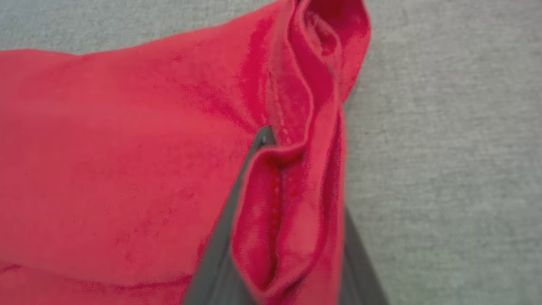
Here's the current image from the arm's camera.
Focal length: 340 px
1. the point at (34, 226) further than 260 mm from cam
No.
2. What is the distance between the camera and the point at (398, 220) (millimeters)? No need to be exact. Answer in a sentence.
The point at (398, 220) lies at roughly 101 mm from the camera.
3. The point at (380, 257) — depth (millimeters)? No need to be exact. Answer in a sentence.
In camera coordinates, the point at (380, 257) has a depth of 98 mm.
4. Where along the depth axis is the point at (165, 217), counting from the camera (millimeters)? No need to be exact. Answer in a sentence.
In this image, the depth of the point at (165, 217) is roughly 108 mm.
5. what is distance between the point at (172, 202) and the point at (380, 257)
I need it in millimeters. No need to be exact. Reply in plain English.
Straight-line distance, the point at (172, 202) to the point at (380, 257): 65 mm.
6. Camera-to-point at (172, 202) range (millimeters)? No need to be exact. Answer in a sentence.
In this image, the depth of the point at (172, 202) is roughly 109 mm.
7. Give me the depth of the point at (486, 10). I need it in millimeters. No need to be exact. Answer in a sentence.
The point at (486, 10) appears at a camera distance of 125 mm.
